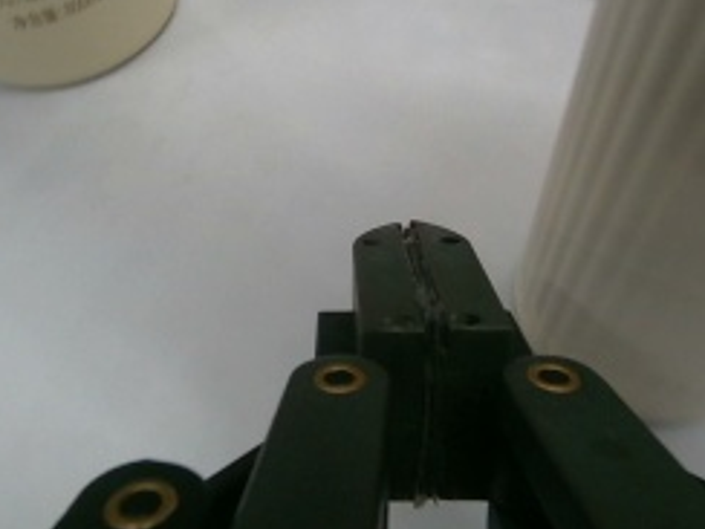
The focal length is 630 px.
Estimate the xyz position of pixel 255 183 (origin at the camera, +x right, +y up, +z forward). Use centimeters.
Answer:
(-2.8, 2.3, 17.9)

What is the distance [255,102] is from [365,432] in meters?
0.151

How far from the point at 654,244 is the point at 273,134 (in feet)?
0.393

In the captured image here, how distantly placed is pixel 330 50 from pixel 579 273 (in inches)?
4.82

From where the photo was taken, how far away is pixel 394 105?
189mm

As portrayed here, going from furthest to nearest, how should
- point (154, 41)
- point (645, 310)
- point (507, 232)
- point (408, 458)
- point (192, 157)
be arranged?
point (154, 41) → point (192, 157) → point (507, 232) → point (645, 310) → point (408, 458)

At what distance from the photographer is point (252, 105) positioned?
0.637ft

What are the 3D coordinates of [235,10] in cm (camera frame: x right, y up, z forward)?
(-4.1, 9.0, 21.8)

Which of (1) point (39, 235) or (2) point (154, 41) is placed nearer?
(1) point (39, 235)

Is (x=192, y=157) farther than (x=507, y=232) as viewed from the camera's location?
Yes

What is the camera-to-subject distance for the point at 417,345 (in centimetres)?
8.0

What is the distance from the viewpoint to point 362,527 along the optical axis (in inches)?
2.06

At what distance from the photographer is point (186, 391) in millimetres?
150

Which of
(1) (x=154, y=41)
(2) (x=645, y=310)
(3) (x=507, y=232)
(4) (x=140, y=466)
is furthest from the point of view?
(1) (x=154, y=41)

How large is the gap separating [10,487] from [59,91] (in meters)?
0.126

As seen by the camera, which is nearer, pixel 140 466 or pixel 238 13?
pixel 140 466

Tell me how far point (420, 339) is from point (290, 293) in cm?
8.4

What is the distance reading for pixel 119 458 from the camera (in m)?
0.143

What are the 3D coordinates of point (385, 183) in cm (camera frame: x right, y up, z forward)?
(0.9, 2.3, 17.5)

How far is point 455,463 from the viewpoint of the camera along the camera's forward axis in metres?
0.082

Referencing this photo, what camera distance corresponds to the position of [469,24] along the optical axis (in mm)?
204

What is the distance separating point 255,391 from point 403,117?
91mm

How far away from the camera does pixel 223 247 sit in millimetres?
169
